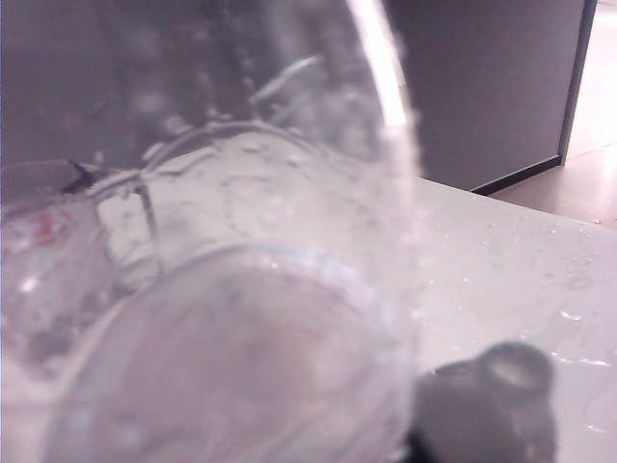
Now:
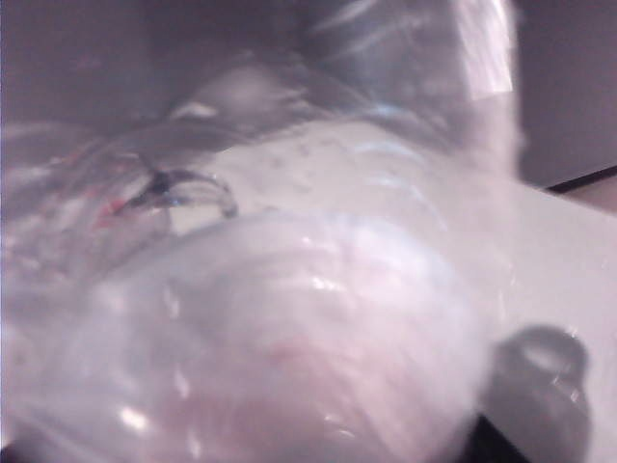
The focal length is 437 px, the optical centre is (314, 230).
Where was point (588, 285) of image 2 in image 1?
[448, 252]
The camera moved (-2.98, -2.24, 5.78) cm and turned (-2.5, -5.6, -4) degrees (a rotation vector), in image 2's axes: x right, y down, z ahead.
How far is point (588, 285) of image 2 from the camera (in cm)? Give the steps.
In image 1: (448, 252)
Lens distortion: small
Without the rotation = (448, 252) rotated by (2.5, 5.6, 4) degrees = (495, 244)
Shift in x = 495 − 588 = -93 px
Pixels from centre = 495 − 314 = 181 px
Depth = (focal length × move right − pixels from centre × move ahead) / shift = (437 × (-2.98) − 181 × 5.78) / (-93) = (-1302.26 − 1046.18) / (-93) = -2348.44 / (-93) = 25.3 cm
